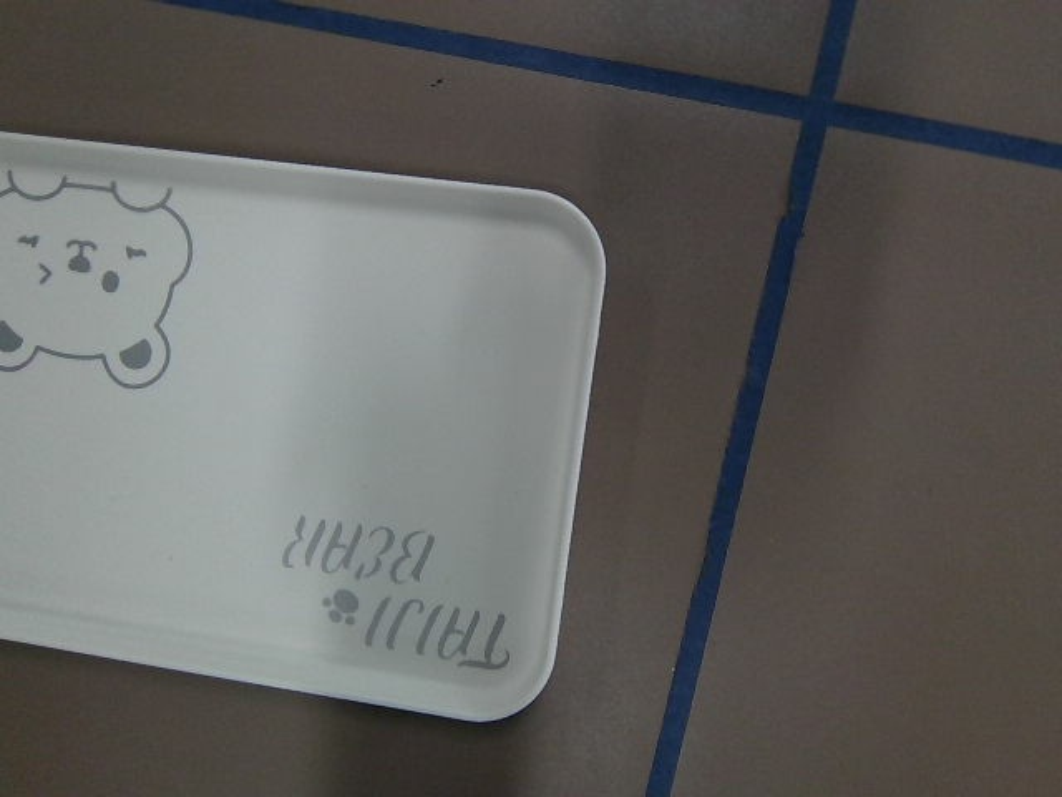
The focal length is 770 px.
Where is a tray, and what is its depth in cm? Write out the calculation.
Location: (296, 386)
Opposite edges: (251, 681), (306, 166)
Size in pixels = sqrt((306 - 251)**2 + (681 - 166)**2) = 518 px
Physical size ~ 22.5 cm
Distance from the camera = focal length * physical size / size in pixels = 770 * 22.5 / 518 = 33.4 cm
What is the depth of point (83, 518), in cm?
34.4
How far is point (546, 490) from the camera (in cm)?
32.6
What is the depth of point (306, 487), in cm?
33.6
